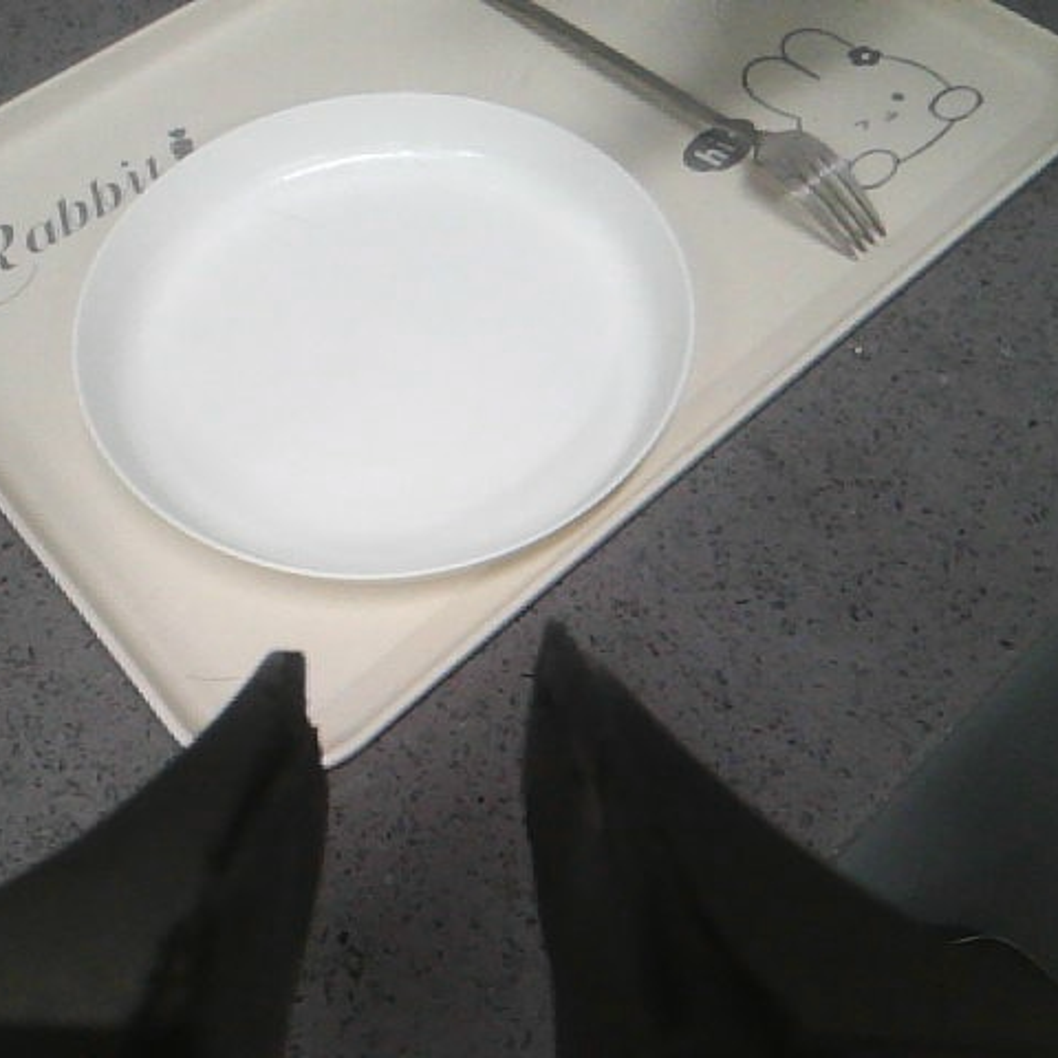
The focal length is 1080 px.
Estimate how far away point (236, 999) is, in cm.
8.0
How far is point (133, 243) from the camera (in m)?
0.346
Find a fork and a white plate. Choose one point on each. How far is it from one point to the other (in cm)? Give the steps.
Fork: at (801, 164), depth ≈ 37.1 cm
White plate: at (384, 331), depth ≈ 34.1 cm
Gap in the image plane ≈ 15.4 cm
Depth gap = 37.1 - 34.1 = 3.0 cm
Straight-line distance = √(gap in the image plane² + depth gap²) = √(15.4² + 3.0²) = 15.7 cm
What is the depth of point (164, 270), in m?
0.351
